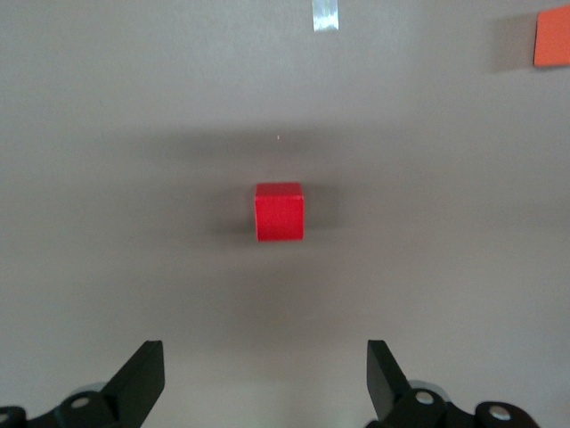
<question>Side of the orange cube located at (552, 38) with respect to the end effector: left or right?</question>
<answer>Right</answer>
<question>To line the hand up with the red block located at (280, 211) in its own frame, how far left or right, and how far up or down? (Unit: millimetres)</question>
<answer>2mm to the right and 52mm up</answer>
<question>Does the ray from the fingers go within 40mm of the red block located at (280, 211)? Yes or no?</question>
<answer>No</answer>
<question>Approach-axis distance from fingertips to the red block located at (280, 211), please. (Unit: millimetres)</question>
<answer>Around 184mm</answer>
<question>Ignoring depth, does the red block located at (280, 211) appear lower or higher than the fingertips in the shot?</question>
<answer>Higher</answer>
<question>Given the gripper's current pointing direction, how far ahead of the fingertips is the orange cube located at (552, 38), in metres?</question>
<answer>Around 0.182m</answer>
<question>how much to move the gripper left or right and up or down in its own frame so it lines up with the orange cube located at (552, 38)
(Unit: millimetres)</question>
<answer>262mm to the right and 217mm up</answer>
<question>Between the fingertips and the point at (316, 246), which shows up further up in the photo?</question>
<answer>The point at (316, 246)</answer>
